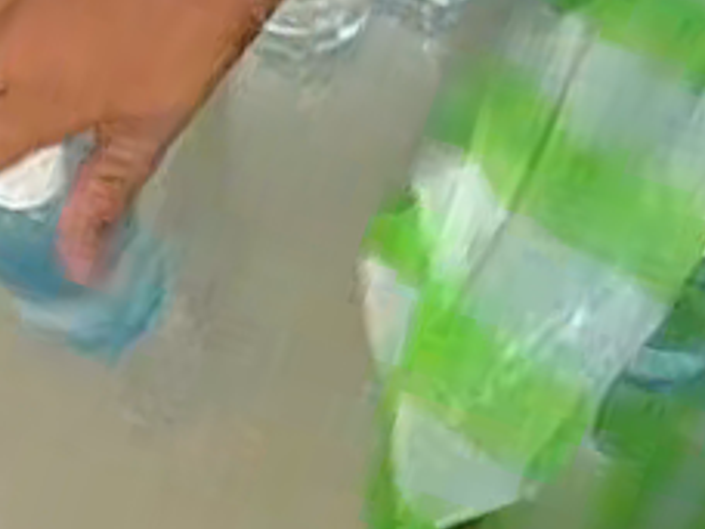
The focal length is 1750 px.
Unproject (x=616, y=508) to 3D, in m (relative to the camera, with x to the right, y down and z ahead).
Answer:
(0.088, 0.082, 0.585)

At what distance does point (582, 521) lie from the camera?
1.908 ft

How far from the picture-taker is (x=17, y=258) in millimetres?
613

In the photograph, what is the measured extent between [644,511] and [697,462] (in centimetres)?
2.7

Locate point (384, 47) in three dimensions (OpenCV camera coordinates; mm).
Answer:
(15, -97, 788)

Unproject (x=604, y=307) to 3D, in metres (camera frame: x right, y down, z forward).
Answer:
(0.074, 0.013, 0.517)

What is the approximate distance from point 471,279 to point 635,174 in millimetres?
60

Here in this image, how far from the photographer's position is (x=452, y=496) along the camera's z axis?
0.51 metres

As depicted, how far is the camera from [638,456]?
1.949 feet

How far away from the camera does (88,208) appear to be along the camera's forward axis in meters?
0.57

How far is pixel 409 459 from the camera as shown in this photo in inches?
20.42

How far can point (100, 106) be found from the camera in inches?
21.80

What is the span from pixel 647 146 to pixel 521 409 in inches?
3.57

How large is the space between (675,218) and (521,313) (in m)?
0.06

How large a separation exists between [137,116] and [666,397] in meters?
0.20

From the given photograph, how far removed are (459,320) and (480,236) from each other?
2.7cm

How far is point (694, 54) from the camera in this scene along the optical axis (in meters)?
0.53

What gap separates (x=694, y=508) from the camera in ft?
1.93
